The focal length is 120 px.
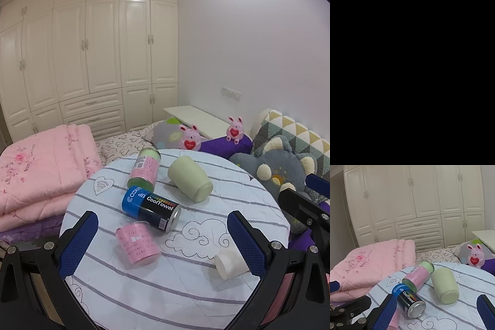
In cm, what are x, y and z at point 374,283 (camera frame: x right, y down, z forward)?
(-29.6, 26.1, 87.9)

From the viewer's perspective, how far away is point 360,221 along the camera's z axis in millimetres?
2047

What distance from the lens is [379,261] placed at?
3.731ft

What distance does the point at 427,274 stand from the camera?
0.439 meters

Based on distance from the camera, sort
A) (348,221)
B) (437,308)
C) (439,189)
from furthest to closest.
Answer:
(348,221)
(439,189)
(437,308)

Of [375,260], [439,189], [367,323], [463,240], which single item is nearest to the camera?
[367,323]

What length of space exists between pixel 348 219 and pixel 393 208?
218.5cm

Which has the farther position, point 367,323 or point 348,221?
point 348,221

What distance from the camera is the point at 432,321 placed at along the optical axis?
11.18 inches

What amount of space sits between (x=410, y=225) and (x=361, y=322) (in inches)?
78.50

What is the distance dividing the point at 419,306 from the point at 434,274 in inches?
4.87

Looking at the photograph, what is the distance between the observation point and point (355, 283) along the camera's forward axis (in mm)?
880

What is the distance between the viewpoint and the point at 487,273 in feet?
1.318

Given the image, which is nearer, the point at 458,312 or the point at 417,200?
the point at 458,312

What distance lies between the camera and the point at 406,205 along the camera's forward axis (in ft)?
6.259

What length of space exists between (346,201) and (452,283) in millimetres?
3846

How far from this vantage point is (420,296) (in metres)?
0.386

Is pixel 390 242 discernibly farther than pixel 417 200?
No

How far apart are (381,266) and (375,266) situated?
0.231 ft

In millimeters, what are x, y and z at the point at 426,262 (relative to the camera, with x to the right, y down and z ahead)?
(54, 59, 471)

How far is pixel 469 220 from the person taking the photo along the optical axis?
189.5 centimetres

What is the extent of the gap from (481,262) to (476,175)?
68.27 inches

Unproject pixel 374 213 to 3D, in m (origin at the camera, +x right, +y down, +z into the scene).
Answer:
(-0.678, -0.589, 1.989)
